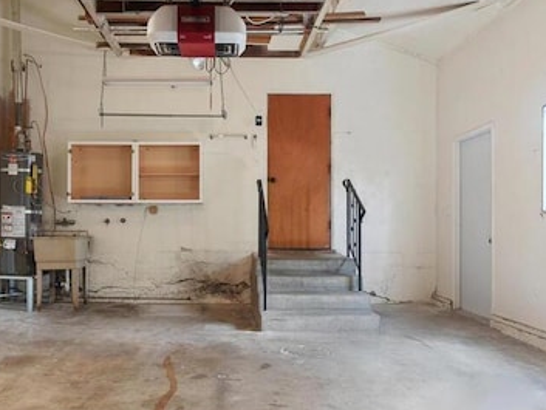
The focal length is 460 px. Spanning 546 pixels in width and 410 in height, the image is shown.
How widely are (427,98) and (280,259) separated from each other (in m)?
3.08

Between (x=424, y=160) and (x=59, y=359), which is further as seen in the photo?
(x=424, y=160)

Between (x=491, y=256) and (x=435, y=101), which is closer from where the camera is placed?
(x=491, y=256)

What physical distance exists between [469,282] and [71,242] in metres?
4.76

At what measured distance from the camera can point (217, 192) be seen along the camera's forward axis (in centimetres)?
610

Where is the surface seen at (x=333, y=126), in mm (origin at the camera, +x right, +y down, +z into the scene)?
(788, -1062, 6296)

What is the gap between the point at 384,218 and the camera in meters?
6.34

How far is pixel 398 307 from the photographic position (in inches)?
237

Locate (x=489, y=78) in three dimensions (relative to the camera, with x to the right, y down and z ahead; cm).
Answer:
(228, -135, 515)

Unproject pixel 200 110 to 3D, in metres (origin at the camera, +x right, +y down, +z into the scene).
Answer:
(-1.00, -1.27, 6.11)

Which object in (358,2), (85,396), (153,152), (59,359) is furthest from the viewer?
(153,152)

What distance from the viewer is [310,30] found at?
14.3 ft

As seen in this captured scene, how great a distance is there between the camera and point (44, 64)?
591 cm

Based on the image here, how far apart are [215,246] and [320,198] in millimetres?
1559

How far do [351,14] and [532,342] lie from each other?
361cm

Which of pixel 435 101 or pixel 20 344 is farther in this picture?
pixel 435 101

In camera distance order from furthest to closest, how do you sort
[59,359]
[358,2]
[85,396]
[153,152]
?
[153,152] > [358,2] > [59,359] > [85,396]

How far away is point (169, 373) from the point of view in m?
3.20

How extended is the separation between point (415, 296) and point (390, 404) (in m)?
3.71

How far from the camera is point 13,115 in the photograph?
226 inches

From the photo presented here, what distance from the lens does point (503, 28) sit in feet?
16.0

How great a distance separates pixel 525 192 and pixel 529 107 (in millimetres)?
777

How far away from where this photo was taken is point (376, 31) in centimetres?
566
